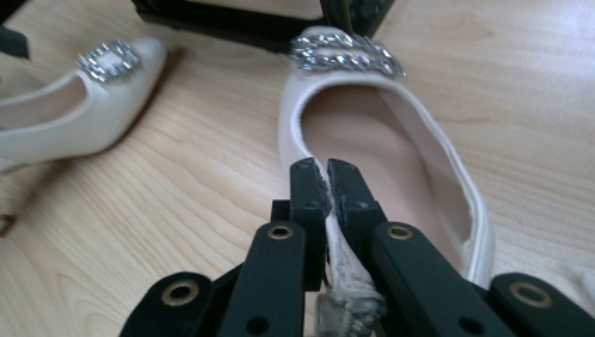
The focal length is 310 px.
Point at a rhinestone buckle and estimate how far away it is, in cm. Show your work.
Position in the image: (105, 69)
Edge pixels: (87, 73), (136, 50)
Apparent size = sqrt((136 - 87)^2 + (73 - 50)^2) = 54 px
Actual size: about 4.1 cm
Distance from the camera = focal length * actual size / apparent size = 310 * 4.1 / 54 = 23.5 cm
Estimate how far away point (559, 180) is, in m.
0.15
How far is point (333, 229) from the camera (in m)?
0.08
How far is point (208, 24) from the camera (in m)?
0.28
